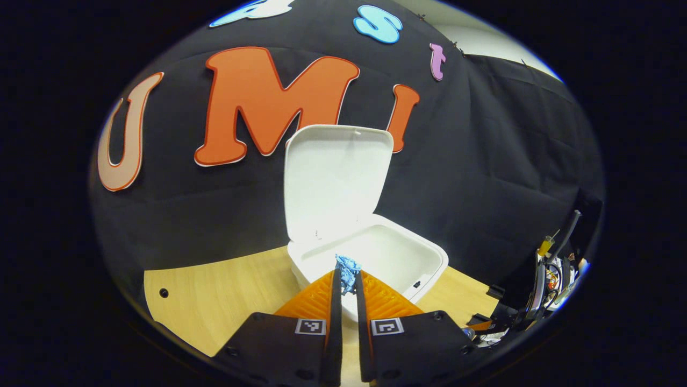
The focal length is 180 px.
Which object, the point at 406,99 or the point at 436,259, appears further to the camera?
the point at 406,99

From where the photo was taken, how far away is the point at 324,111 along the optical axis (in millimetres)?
362

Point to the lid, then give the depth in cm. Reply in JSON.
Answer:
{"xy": [335, 177], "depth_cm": 23.8}

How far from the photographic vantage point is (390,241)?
0.314 metres

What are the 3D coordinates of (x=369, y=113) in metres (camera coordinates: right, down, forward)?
(0.073, -0.261, 0.442)

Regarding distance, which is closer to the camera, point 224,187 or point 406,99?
point 224,187

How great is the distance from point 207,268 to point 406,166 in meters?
0.844

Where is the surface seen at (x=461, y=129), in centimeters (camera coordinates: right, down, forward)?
(48.3, -29.9, 54.2)

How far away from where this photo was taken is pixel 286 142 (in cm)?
36.1

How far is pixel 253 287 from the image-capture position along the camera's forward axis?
358 millimetres

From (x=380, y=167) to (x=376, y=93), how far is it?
303mm

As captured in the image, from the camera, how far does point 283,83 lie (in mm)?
270

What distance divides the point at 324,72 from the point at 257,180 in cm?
32.7

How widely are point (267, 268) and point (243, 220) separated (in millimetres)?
182

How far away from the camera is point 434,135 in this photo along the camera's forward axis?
615 mm

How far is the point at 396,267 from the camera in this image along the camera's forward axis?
0.309 meters

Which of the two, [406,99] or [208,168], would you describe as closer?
[208,168]

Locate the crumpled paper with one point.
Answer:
(348, 268)

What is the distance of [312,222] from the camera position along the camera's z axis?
245 mm
